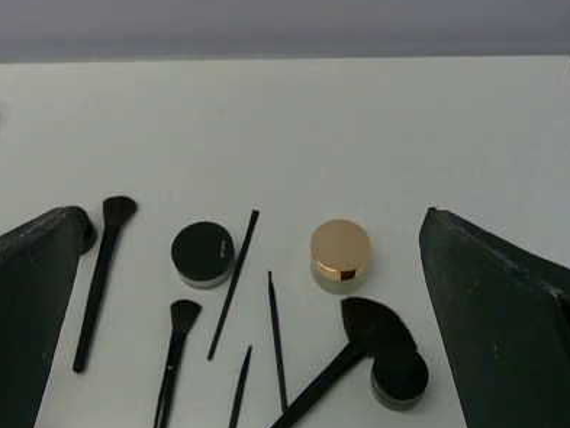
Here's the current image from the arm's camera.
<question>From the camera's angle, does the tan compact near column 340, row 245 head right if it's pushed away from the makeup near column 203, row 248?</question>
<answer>yes</answer>
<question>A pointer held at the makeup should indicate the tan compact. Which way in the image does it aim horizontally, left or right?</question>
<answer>right</answer>
